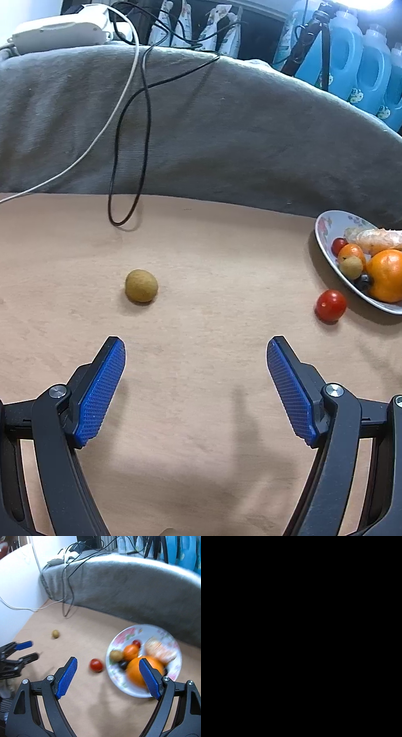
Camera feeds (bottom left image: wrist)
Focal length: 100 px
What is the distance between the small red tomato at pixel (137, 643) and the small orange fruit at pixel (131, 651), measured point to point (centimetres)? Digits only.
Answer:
3.6
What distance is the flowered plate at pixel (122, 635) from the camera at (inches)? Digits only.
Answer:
9.4
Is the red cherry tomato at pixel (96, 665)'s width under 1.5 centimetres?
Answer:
No.
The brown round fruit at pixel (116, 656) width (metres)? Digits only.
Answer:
0.030
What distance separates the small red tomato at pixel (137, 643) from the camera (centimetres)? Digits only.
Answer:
22.3
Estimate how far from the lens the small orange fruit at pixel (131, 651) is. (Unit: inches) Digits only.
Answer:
7.8
